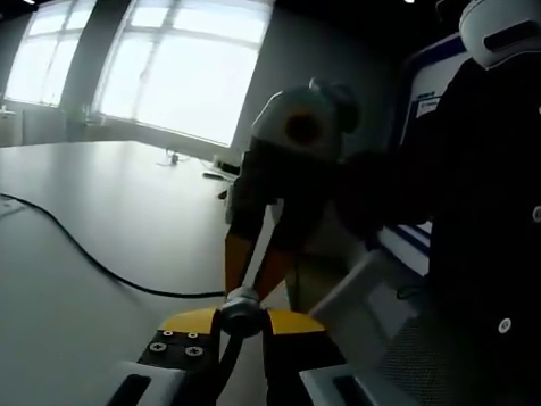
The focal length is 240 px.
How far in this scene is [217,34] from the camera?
2.042m

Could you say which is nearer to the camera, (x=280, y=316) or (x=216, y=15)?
(x=280, y=316)

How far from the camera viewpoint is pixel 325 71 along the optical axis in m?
2.121

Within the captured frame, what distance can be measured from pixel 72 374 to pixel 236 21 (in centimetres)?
282.7

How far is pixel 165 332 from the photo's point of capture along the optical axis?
0.081 m

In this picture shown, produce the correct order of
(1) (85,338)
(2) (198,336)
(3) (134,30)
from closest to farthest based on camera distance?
(2) (198,336), (1) (85,338), (3) (134,30)

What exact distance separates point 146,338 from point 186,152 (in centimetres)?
229.7

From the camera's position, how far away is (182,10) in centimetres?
194.4

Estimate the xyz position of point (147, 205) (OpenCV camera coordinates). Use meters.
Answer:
(-0.337, 0.007, 0.600)

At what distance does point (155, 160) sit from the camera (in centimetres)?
122.6

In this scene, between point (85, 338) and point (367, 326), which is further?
point (367, 326)

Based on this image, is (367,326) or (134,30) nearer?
(367,326)

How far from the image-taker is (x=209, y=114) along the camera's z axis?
2.240m

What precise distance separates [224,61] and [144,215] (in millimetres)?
2167

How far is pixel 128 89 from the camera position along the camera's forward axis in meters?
2.137

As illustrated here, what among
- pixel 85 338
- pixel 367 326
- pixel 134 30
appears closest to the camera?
pixel 85 338

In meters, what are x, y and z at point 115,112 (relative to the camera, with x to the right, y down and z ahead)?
(-1.738, -1.052, 2.186)

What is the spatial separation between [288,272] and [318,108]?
4.85 inches

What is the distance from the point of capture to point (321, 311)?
1.075ft

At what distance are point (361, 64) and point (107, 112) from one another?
113.76 inches

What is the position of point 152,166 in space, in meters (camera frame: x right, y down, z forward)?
(-0.585, -0.184, 1.094)

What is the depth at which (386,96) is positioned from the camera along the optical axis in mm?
2172

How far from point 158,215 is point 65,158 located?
60.5cm
